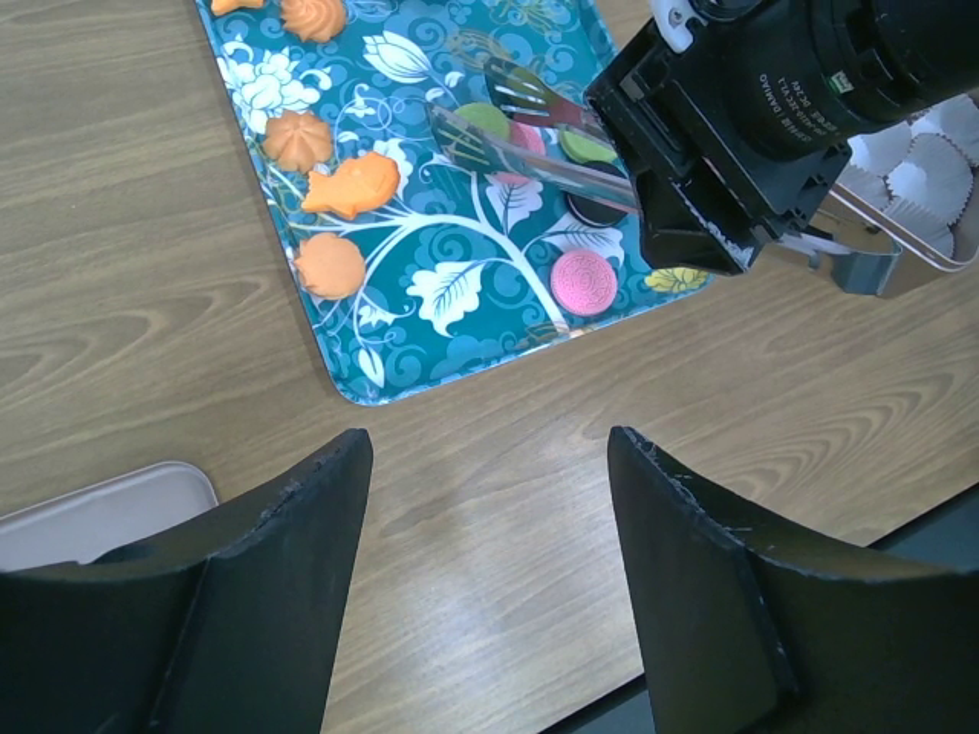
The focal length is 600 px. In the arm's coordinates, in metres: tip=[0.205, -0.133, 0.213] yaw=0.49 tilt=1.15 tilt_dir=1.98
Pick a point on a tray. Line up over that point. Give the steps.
Tray: at (453, 302)
Where the gripper would land: (425, 492)
Error right in the picture: about 0.014 m
Error up in the picture: about 0.115 m
Picture right, in the arm's axes = (cos(yaw), sin(yaw)) = (cos(0.49), sin(0.49)) = (0.882, 0.471)
Picture up, in the arm's axes = (-sin(yaw), cos(yaw)) = (-0.471, 0.882)
Move = error right * picture right + error up * picture up = 0.014 * (0.882, 0.471) + 0.115 * (-0.471, 0.882) = (-0.042, 0.108) m
Goal = tip + move = (0.205, -0.133) + (-0.042, 0.108) = (0.163, -0.025) m
Length of the move = sqrt((-0.042)^2 + 0.108^2) = 0.116 m
Lined up before moving (within 0.02 m)? 0.116 >= 0.02, so no
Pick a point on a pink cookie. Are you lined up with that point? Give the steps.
Pink cookie: at (583, 276)
Where the gripper would land: (425, 492)
Error right in the picture: about 0.097 m
Error up in the picture: about 0.137 m
Picture right, in the arm's axes = (cos(yaw), sin(yaw)) = (cos(0.49), sin(0.49)) = (0.882, 0.471)
Picture up, in the arm's axes = (-sin(yaw), cos(yaw)) = (-0.471, 0.882)
Move = error right * picture right + error up * picture up = 0.097 * (0.882, 0.471) + 0.137 * (-0.471, 0.882) = (0.021, 0.167) m
Goal = tip + move = (0.205, -0.133) + (0.021, 0.167) = (0.226, 0.034) m
Length of the move = sqrt(0.021^2 + 0.167^2) = 0.168 m
Lined up (within 0.02 m)? 0.168 >= 0.02, so no
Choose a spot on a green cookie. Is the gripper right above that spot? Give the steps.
Green cookie: at (578, 149)
Where the gripper would land: (425, 492)
Error right in the picture: about 0.097 m
Error up in the picture: about 0.228 m
Picture right, in the arm's axes = (cos(yaw), sin(yaw)) = (cos(0.49), sin(0.49)) = (0.882, 0.471)
Picture up, in the arm's axes = (-sin(yaw), cos(yaw)) = (-0.471, 0.882)
Move = error right * picture right + error up * picture up = 0.097 * (0.882, 0.471) + 0.228 * (-0.471, 0.882) = (-0.022, 0.247) m
Goal = tip + move = (0.205, -0.133) + (-0.022, 0.247) = (0.183, 0.114) m
Length of the move = sqrt((-0.022)^2 + 0.247^2) = 0.248 m
Lined up (within 0.02 m)? 0.248 >= 0.02, so no
